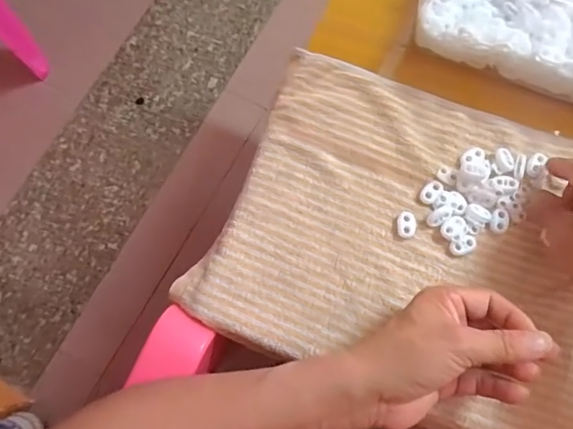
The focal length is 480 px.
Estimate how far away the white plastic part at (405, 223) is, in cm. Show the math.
Edges: (406, 211), (406, 238)
Actual size ≈ 2.3 cm
Size in pixels = 238 − 211 = 27 px
Depth = focal length × actual size / size in pixels = 480 × 2.3 / 27 = 40.9 cm
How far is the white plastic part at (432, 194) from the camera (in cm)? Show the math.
Edges: (439, 181), (422, 203)
Actual size ≈ 2.3 cm
Size in pixels = √((439 − 422)² + (203 − 181)²) = 28 px
Depth = focal length × actual size / size in pixels = 480 × 2.3 / 28 = 39.4 cm
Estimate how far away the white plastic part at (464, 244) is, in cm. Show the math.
Edges: (450, 252), (476, 239)
Actual size ≈ 2.4 cm
Size in pixels = √((476 − 450)² + (252 − 239)²) = 29 px
Depth = focal length × actual size / size in pixels = 480 × 2.4 / 29 = 39.7 cm
